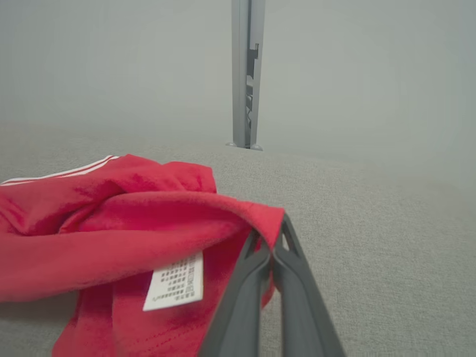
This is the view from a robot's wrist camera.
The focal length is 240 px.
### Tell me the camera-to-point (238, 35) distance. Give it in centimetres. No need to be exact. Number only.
58

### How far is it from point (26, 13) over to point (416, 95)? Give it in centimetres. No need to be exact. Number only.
102

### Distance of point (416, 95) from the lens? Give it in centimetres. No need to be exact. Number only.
54

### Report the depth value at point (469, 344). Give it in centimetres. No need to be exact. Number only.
16

